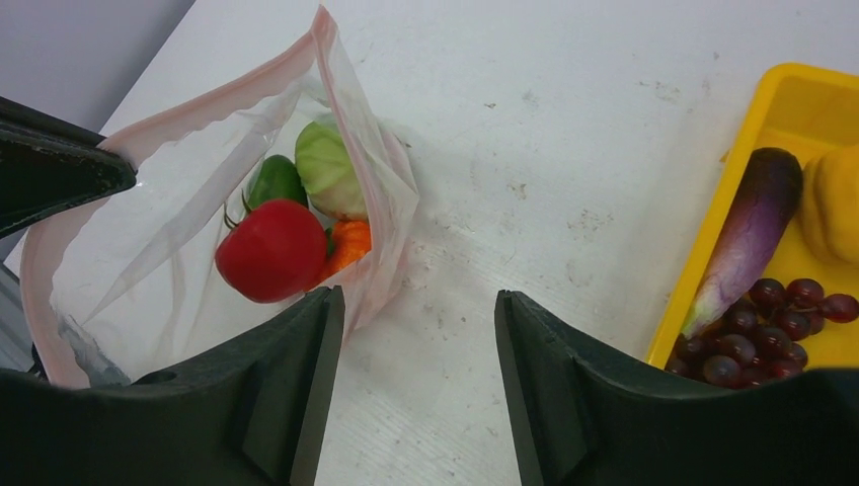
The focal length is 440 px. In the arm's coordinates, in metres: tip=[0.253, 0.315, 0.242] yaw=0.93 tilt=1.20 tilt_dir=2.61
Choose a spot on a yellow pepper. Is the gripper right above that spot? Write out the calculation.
Yellow pepper: at (831, 196)
Going straight down, the gripper lands at: (493, 348)
Offset right in the picture ≈ 0.236 m
Offset up in the picture ≈ 0.090 m
Picture right, in the arm's axes = (cos(yaw), sin(yaw)) = (cos(0.93), sin(0.93)) = (0.598, 0.802)
Picture up, in the arm's axes = (-sin(yaw), cos(yaw)) = (-0.802, 0.598)
Move = offset right * picture right + offset up * picture up = 0.236 * (0.598, 0.802) + 0.090 * (-0.802, 0.598) = (0.069, 0.243) m
New position = tip + move = (0.253, 0.315) + (0.069, 0.243) = (0.322, 0.558) m
Distance to move = sqrt(0.069^2 + 0.243^2) = 0.253 m
Lined up (within 0.02 m)? 0.253 >= 0.02, so no
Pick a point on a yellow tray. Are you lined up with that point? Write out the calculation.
Yellow tray: at (803, 108)
Going straight down, the gripper lands at: (493, 348)
Offset right in the picture ≈ 0.248 m
Offset up in the picture ≈ 0.171 m
Picture right, in the arm's axes = (cos(yaw), sin(yaw)) = (cos(0.93), sin(0.93)) = (0.598, 0.802)
Picture up, in the arm's axes = (-sin(yaw), cos(yaw)) = (-0.802, 0.598)
Move = offset right * picture right + offset up * picture up = 0.248 * (0.598, 0.802) + 0.171 * (-0.802, 0.598) = (0.011, 0.301) m
New position = tip + move = (0.253, 0.315) + (0.011, 0.301) = (0.264, 0.616) m
Distance to move = sqrt(0.011^2 + 0.301^2) = 0.301 m
Lined up (within 0.02 m)? 0.301 >= 0.02, so no
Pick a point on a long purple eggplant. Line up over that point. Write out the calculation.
Long purple eggplant: at (765, 205)
Going straight down, the gripper lands at: (493, 348)
Offset right in the picture ≈ 0.198 m
Offset up in the picture ≈ 0.089 m
Picture right, in the arm's axes = (cos(yaw), sin(yaw)) = (cos(0.93), sin(0.93)) = (0.598, 0.802)
Picture up, in the arm's axes = (-sin(yaw), cos(yaw)) = (-0.802, 0.598)
Move = offset right * picture right + offset up * picture up = 0.198 * (0.598, 0.802) + 0.089 * (-0.802, 0.598) = (0.047, 0.212) m
New position = tip + move = (0.253, 0.315) + (0.047, 0.212) = (0.300, 0.527) m
Distance to move = sqrt(0.047^2 + 0.212^2) = 0.217 m
Lined up before moving (within 0.02 m)? 0.217 >= 0.02, so no
